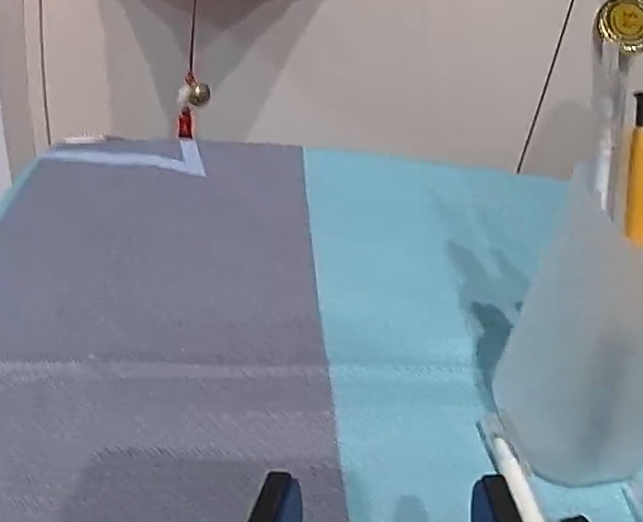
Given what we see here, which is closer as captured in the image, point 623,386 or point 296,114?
point 623,386

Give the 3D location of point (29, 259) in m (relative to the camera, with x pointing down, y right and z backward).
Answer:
(-0.005, -0.138, -0.242)

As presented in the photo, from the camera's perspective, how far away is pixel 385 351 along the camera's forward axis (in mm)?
219

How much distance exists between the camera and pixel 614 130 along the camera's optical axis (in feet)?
0.517

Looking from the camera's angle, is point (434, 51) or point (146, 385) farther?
point (434, 51)

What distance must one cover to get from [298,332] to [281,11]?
38.7 centimetres

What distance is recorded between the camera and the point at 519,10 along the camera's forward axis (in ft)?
1.623

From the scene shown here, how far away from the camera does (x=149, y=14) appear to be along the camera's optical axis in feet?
1.625

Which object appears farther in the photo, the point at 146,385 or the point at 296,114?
the point at 296,114

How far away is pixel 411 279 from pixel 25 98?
48.1 centimetres

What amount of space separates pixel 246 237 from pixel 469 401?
5.19 inches

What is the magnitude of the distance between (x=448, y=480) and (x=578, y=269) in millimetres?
81

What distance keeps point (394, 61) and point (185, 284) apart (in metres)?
0.381

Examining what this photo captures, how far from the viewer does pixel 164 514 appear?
6.00 inches

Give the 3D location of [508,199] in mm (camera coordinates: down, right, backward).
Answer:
(-41, 117, -344)

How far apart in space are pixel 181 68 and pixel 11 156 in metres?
0.194

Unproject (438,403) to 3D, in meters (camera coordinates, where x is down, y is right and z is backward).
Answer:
(0.052, 0.043, -0.200)

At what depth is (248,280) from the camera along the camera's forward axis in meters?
0.245

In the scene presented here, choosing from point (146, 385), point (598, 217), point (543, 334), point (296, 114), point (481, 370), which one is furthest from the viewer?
point (296, 114)

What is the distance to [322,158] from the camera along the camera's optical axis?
0.353 metres

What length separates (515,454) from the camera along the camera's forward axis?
18.2 centimetres

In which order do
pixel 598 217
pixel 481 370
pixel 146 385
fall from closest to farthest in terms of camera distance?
1. pixel 598 217
2. pixel 146 385
3. pixel 481 370

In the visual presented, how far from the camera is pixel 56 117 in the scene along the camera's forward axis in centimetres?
55.2
